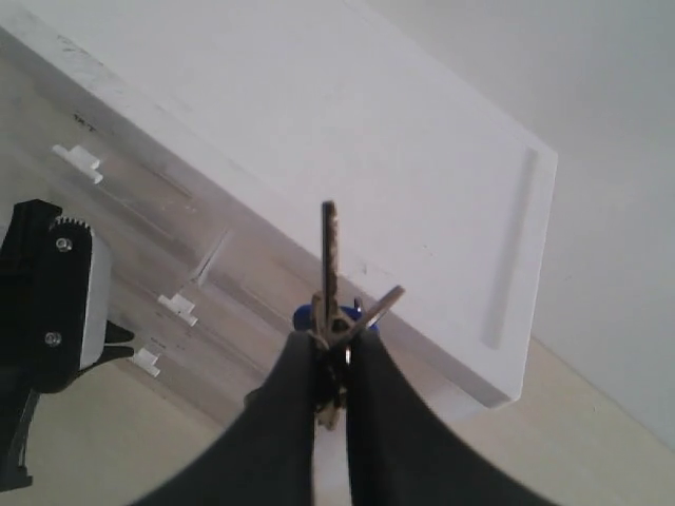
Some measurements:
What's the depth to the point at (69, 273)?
9.6 inches

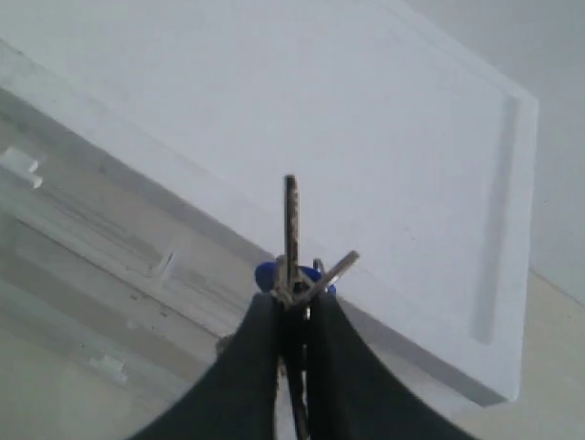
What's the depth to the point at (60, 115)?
8.2 inches

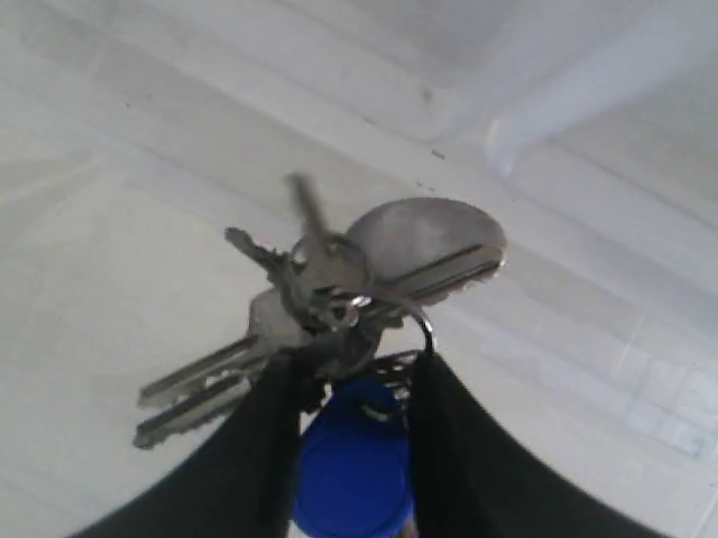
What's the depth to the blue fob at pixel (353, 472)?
4.1 inches

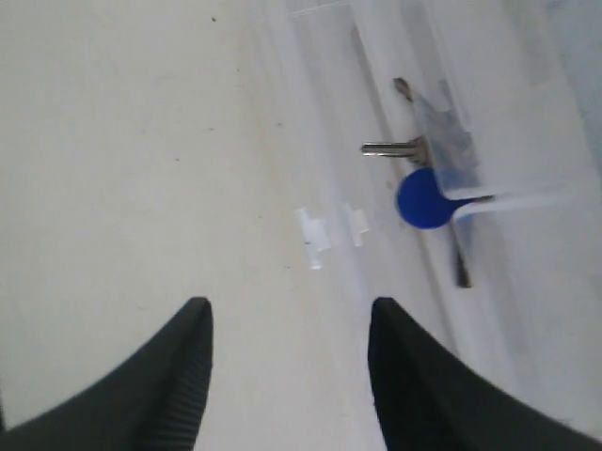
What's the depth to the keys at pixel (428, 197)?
9.7 inches

